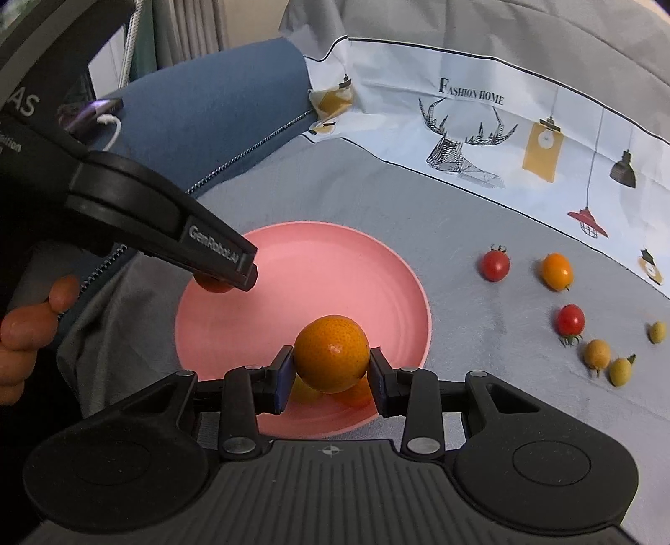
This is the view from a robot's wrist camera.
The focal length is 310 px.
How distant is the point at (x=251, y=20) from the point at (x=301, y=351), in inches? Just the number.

39.9

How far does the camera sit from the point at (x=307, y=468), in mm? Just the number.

51

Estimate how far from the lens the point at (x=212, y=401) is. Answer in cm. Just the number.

8.7

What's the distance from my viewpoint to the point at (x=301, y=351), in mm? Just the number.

128

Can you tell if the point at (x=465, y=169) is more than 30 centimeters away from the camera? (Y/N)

Y

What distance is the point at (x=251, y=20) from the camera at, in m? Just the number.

0.679

